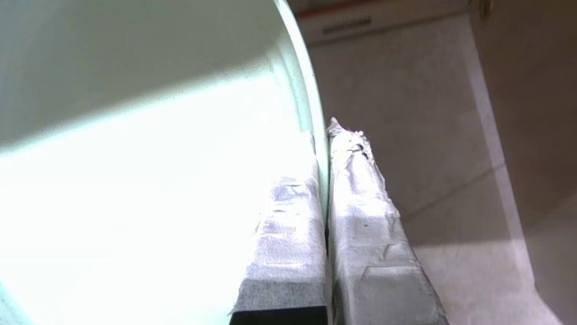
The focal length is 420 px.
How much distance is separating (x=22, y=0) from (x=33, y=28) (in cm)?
1.2

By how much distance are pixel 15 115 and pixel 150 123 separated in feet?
0.235

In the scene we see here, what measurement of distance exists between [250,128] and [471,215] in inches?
22.61

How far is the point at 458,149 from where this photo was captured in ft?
2.124

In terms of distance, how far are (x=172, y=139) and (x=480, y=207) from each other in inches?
22.86

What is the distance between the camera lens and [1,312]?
0.630 ft

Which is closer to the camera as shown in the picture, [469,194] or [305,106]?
[305,106]

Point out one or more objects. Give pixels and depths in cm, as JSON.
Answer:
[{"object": "dish", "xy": [109, 156], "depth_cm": 19.0}]

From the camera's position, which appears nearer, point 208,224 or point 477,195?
point 208,224

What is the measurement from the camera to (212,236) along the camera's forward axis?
177mm

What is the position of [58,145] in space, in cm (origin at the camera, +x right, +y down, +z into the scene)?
(-10.8, -0.8, 19.6)

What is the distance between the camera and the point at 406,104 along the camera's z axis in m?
0.670

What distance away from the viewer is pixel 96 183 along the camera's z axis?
7.64 inches

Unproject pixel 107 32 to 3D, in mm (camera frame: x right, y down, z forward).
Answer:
(-76, -55, 177)

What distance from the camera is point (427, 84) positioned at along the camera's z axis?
661 millimetres

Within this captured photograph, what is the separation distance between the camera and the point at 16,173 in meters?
0.201

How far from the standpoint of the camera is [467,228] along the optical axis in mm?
647
